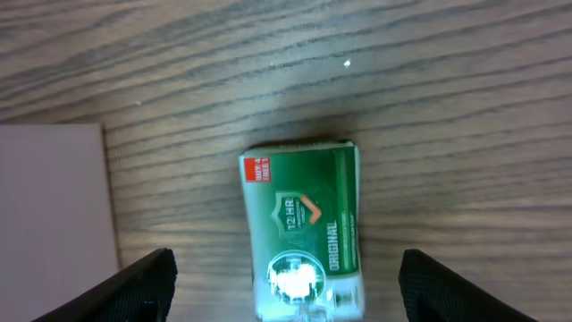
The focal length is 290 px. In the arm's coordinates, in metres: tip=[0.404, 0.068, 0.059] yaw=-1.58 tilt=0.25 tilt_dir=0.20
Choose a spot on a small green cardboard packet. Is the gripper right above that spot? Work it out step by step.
Small green cardboard packet: at (300, 178)
Going straight down, the gripper lands at: (288, 220)
Offset right in the image ≈ 0.005 m
Offset up in the image ≈ 0.020 m
Image right, in the arm's axes = (cos(yaw), sin(yaw)) = (cos(-1.58), sin(-1.58)) = (-0.009, -1.000)
Image up, in the arm's axes = (-sin(yaw), cos(yaw)) = (1.000, -0.009)
Move = offset right × image right + offset up × image up = 0.005 × (-0.009, -1.000) + 0.020 × (1.000, -0.009) = (0.020, -0.005) m
New position = tip + move = (0.404, 0.068) + (0.020, -0.005) = (0.424, 0.063) m
Distance to move = √(0.020² + (-0.005)²) = 0.021 m
Lined up (within 0.02 m)? 0.021 ≥ 0.02, so no
